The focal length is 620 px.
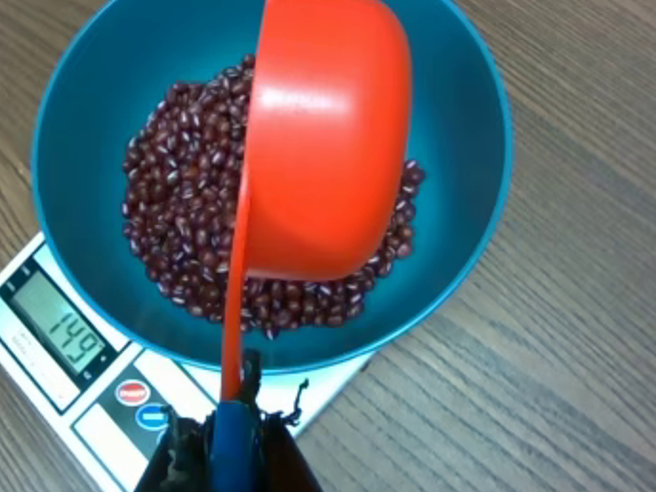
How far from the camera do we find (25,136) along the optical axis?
1.061 feet

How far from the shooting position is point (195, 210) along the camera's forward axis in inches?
9.88

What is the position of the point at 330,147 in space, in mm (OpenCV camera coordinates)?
(0, -21, 131)

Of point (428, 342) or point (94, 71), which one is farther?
point (428, 342)

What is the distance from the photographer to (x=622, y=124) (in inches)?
13.12

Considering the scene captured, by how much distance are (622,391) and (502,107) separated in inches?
6.04

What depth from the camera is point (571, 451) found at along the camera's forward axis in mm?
286

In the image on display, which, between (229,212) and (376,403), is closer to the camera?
(229,212)

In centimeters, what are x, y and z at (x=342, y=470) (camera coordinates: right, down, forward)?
(0.5, 9.9, 28.0)

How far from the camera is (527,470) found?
0.283 metres

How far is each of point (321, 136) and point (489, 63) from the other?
114 mm

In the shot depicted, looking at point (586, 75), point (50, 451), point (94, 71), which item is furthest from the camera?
point (586, 75)

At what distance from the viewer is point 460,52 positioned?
234 mm

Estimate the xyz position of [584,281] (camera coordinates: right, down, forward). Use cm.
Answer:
(11.9, 1.6, 30.8)

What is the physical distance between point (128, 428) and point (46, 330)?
6.1 cm

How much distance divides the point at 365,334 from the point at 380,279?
3.8 centimetres

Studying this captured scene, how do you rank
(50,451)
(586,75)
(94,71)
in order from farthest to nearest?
(586,75) → (50,451) → (94,71)

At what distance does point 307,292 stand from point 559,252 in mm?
133

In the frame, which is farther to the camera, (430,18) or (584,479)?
(584,479)

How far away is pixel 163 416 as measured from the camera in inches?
10.47

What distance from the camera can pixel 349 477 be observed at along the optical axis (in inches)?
11.01

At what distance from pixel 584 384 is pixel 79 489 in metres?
0.233

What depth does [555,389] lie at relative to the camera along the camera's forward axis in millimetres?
294
